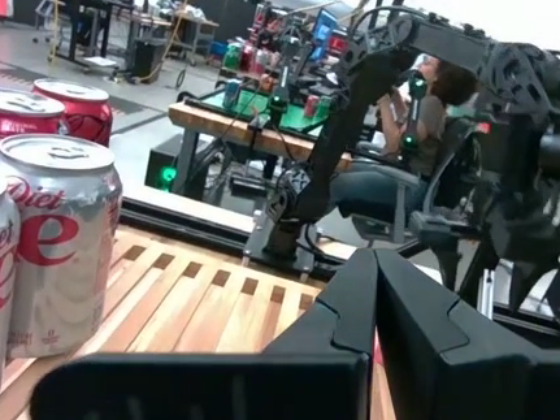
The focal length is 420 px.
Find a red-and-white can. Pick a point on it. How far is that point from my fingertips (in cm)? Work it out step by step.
Where the fingertips would meet: pixel (376, 268), depth ≈ 11.0 cm
Red-and-white can: pixel (56, 167), depth ≈ 21.9 cm
Forward = object depth − fingertip depth = 21.9 − 11.0 = 10.9 cm
Right of the fingertips ≈ -15.7 cm
Down from the fingertips ≈ -3.3 cm
Straight-line distance = √(forward² + right² + down²) = √(10.9² + (-15.7)² + (-3.3)²) = 19.4 cm
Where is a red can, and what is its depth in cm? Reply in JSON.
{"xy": [85, 100], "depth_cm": 34.3}
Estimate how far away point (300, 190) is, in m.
0.70
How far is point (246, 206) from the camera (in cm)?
272.1
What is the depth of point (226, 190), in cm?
278.1
